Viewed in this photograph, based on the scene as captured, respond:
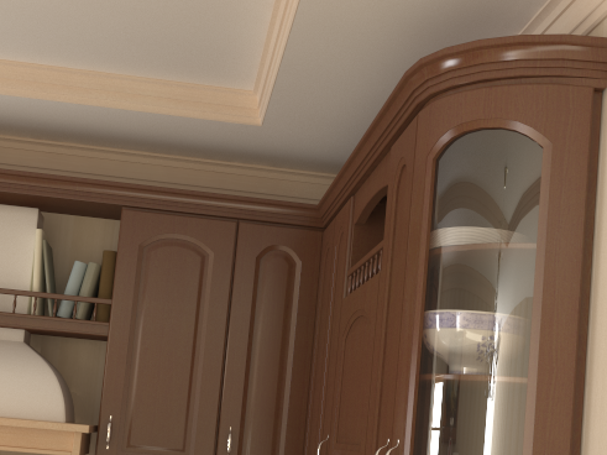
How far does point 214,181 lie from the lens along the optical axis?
4.15 m

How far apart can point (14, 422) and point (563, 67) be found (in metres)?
2.17

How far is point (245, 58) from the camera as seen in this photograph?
331 cm

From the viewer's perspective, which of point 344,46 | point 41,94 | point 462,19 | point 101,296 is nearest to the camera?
point 462,19

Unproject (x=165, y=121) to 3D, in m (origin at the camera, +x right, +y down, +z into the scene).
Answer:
(-0.46, -0.35, 3.69)

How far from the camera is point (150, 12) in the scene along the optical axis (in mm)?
3020

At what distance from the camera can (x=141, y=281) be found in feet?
12.4

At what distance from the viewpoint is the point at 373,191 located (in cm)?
296

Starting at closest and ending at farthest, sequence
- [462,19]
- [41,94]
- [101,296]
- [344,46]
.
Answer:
1. [462,19]
2. [344,46]
3. [41,94]
4. [101,296]

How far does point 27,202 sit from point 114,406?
2.63 feet

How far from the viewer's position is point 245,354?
148 inches

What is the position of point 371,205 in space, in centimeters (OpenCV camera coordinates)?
(19, -6, 308)

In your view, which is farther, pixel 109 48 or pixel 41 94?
pixel 41 94

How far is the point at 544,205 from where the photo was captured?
210 centimetres

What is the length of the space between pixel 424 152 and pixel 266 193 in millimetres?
1894

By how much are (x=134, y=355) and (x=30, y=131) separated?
907 millimetres

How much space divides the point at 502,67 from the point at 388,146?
610mm

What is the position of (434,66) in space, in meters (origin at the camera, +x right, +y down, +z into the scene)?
(0.27, -0.33, 2.30)

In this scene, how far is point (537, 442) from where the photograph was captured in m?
2.01

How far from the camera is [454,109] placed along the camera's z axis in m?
2.24

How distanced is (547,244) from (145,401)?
6.52ft

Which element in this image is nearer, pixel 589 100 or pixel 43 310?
pixel 589 100
